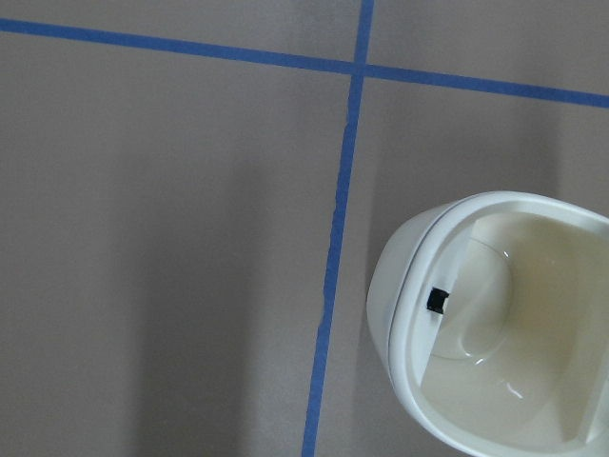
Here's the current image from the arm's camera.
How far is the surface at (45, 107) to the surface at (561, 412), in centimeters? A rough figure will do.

approx. 43 cm

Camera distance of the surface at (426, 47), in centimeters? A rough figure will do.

approx. 35 cm

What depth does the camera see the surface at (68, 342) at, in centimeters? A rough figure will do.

approx. 35 cm

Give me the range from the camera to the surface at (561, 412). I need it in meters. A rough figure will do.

approx. 0.27 m

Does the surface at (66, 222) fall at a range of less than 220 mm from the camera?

no

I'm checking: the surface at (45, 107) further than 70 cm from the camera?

no

